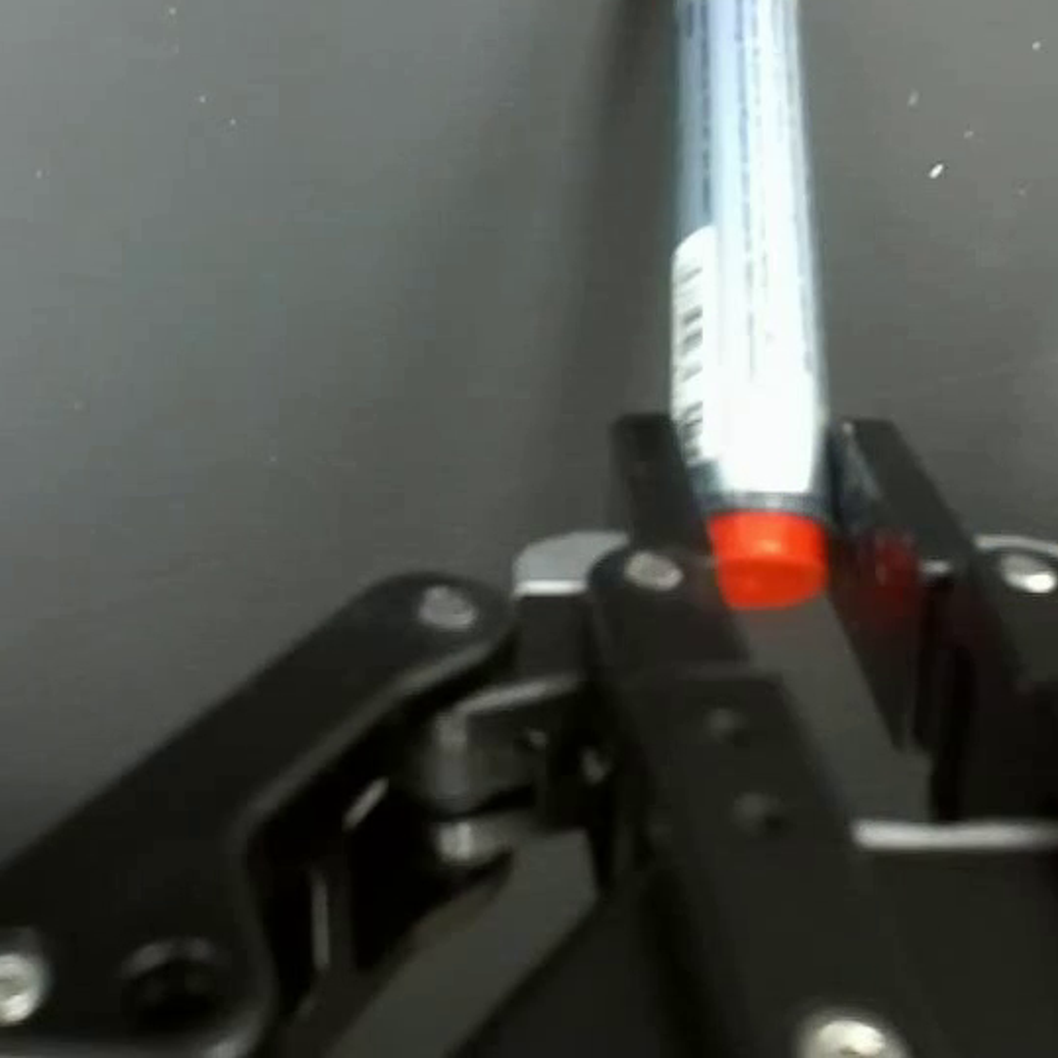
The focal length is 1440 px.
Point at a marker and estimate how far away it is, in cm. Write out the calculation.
Location: (746, 295)
Endpoints: (678, 194), (809, 194)
Apparent span = 809 - 678 = 131 px
True span ≈ 1.7 cm
Distance from the camera = focal length * true span / apparent span = 1440 * 1.7 / 131 = 18.7 cm
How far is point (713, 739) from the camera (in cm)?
9.6
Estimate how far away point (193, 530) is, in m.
0.236
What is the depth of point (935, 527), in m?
0.140
